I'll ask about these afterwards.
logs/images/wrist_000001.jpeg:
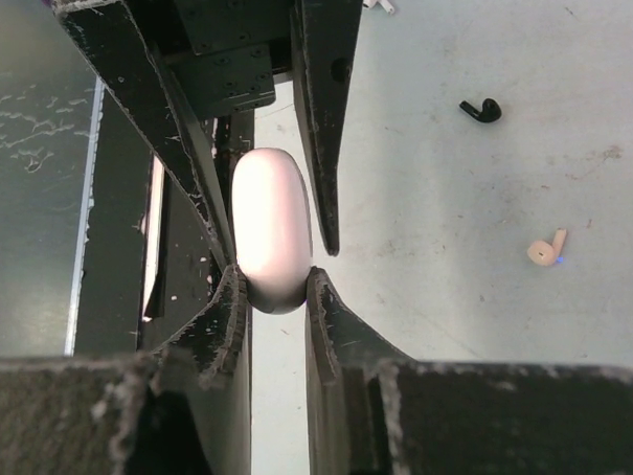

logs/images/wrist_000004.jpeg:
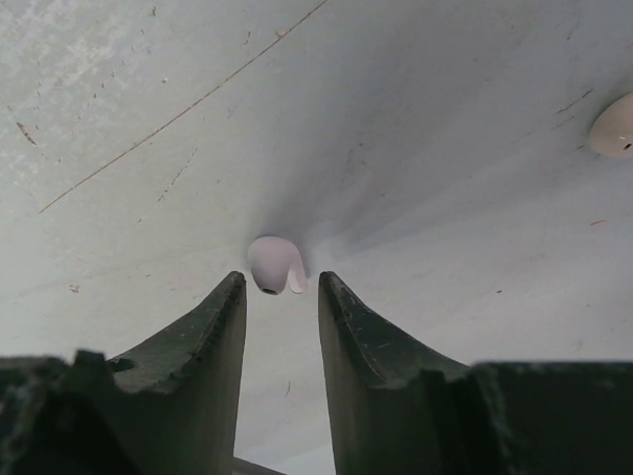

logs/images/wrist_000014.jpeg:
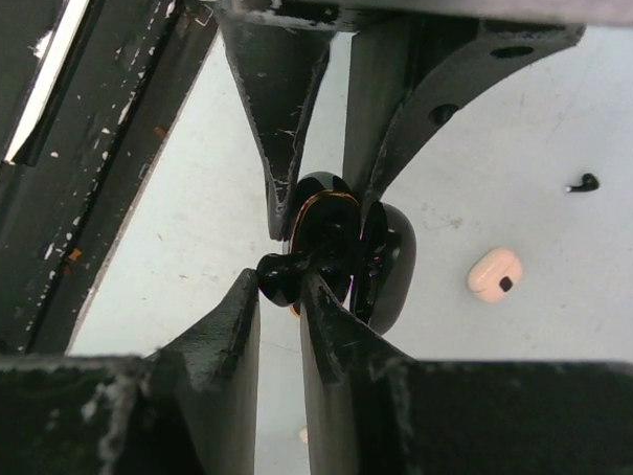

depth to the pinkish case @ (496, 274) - 42.5 cm
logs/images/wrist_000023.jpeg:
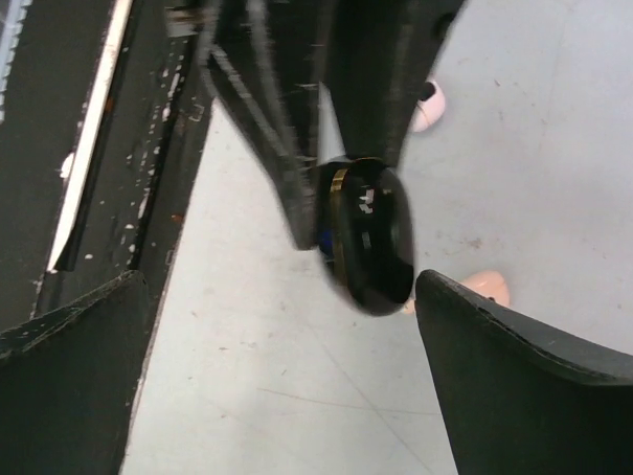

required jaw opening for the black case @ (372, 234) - 3.1 cm
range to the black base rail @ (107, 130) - 35.1 cm
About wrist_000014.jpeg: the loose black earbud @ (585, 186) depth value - 44.2 cm
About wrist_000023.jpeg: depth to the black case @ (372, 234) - 13.9 cm
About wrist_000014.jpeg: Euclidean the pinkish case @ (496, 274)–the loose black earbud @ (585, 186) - 13.0 cm
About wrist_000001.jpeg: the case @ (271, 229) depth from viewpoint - 13.2 cm
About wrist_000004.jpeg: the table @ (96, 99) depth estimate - 10.7 cm
